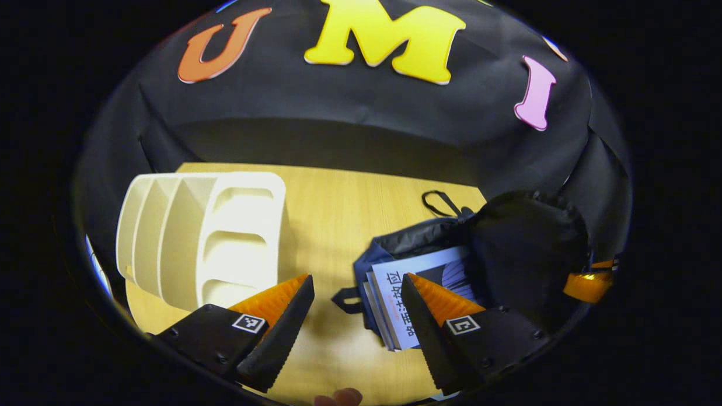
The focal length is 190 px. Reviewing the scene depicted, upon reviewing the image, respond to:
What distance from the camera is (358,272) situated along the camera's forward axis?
302mm

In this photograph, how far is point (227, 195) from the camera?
18.7cm

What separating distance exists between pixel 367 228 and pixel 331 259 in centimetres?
11.1

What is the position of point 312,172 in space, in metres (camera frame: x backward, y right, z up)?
(-0.503, -0.137, 0.096)

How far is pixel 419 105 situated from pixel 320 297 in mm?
489

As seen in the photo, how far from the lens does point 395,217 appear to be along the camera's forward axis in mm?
434

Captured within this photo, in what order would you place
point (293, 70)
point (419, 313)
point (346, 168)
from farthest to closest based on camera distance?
point (346, 168), point (293, 70), point (419, 313)

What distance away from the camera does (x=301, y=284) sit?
0.413 feet

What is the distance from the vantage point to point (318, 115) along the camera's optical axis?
1.238 ft

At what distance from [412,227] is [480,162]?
1.185ft

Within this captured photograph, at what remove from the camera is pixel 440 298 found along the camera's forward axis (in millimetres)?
100

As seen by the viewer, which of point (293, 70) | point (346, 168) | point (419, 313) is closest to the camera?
point (419, 313)

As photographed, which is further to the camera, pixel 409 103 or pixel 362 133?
pixel 362 133

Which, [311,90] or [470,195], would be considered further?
[470,195]

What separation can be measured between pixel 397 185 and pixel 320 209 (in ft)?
0.791

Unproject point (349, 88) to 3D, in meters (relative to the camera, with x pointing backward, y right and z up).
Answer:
(-0.326, -0.026, 0.279)

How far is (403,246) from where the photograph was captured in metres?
0.325

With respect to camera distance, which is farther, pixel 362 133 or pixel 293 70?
pixel 362 133

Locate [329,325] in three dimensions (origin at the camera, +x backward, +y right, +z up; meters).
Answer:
(-0.238, -0.053, -0.227)

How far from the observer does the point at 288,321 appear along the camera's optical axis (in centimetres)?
8.0

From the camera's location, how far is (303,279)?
0.135 metres

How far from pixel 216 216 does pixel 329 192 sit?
0.308 meters
